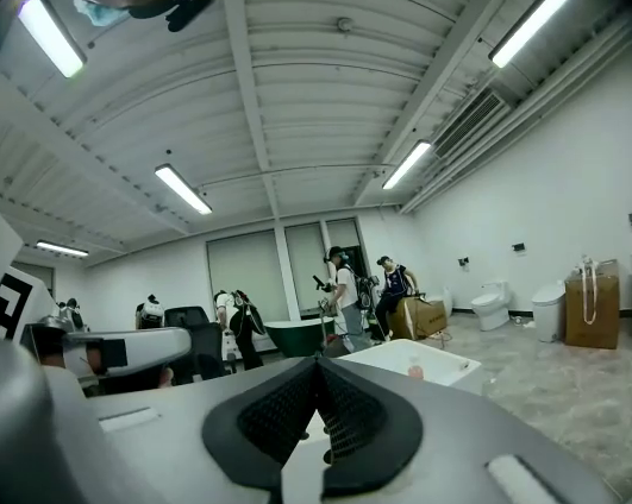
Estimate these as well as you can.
depth to the point at (x=296, y=308)	3.3 m
range the point at (x=435, y=251) to the point at (x=364, y=177)	2.1 m
Euclidean the point at (x=380, y=313)–the point at (x=374, y=106)	2.7 m
estimated 3D distance, the point at (x=296, y=308) to the point at (x=335, y=188)	2.3 m
the point at (x=364, y=177) depth	2.9 m
the point at (x=374, y=106) distance from lens	1.6 m
